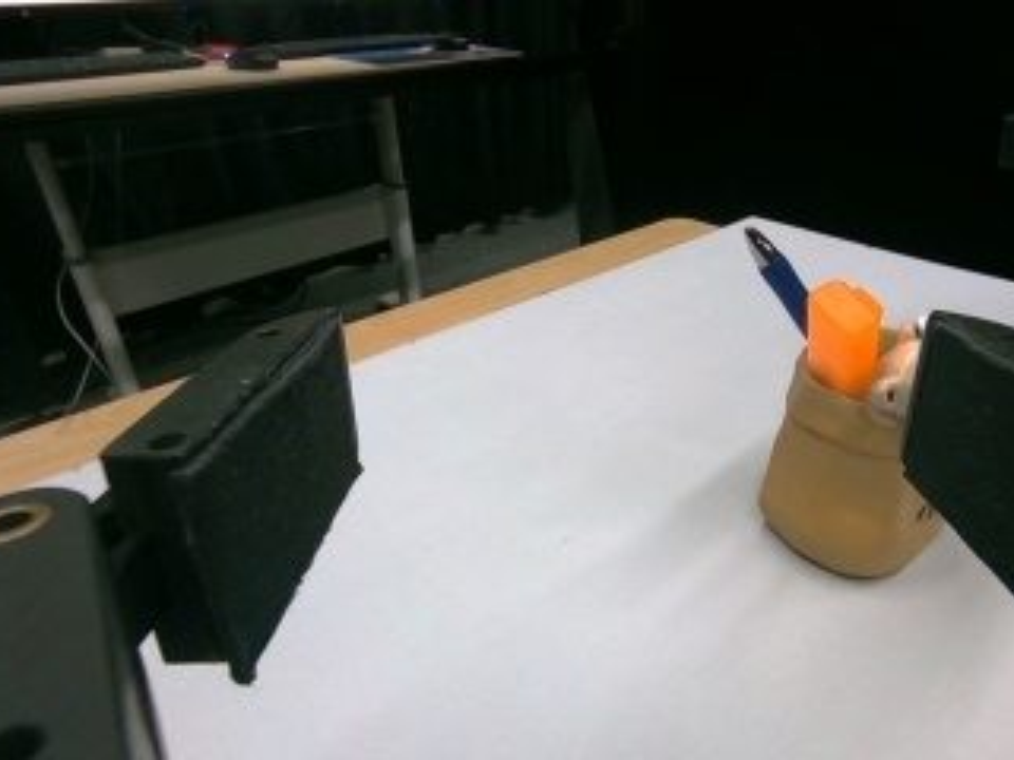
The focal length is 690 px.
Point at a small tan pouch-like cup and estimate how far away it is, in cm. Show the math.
Position in the image: (847, 514)
Edge pixels: (777, 437), (923, 543)
Size in pixels = sqrt((923 - 777)**2 + (543 - 437)**2) = 180 px
Actual size ~ 7.0 cm
Depth = focal length * actual size / size in pixels = 690 * 7.0 / 180 = 26.8 cm
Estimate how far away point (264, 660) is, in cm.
25.1
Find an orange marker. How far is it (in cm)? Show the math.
Position in the image: (844, 308)
Edge pixels: (841, 390), (847, 286)
Size in pixels = sqrt((847 - 841)**2 + (390 - 286)**2) = 104 px
Actual size ~ 3.9 cm
Depth = focal length * actual size / size in pixels = 690 * 3.9 / 104 = 25.9 cm
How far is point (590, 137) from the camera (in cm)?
157.6
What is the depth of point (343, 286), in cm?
220.8
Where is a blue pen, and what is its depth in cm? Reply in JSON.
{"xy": [774, 264], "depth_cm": 27.4}
